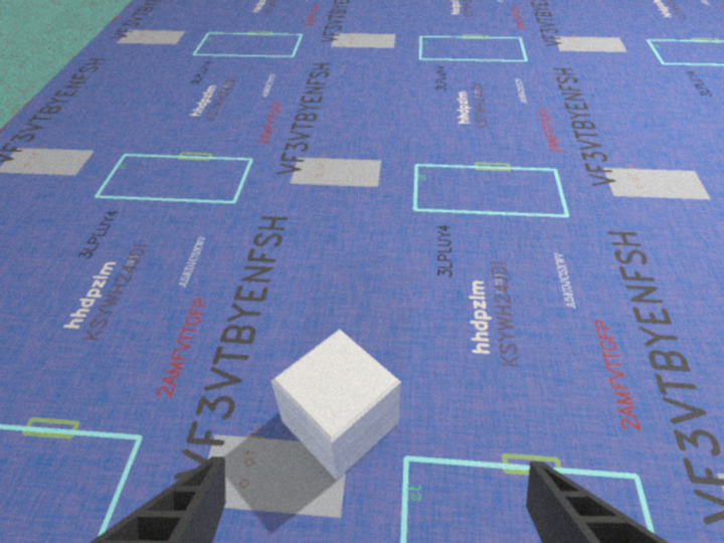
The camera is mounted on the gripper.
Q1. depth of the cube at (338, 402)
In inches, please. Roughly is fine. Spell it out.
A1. Seven inches.

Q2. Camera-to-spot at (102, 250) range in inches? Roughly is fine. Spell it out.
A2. Eleven inches.

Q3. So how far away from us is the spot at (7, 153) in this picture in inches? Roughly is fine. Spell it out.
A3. Fourteen inches.

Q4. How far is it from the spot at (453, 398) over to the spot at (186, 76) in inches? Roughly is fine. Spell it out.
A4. Fourteen inches.

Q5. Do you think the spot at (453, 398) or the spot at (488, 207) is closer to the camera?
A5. The spot at (453, 398).

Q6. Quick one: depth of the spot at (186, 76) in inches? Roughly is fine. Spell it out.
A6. Seventeen inches.

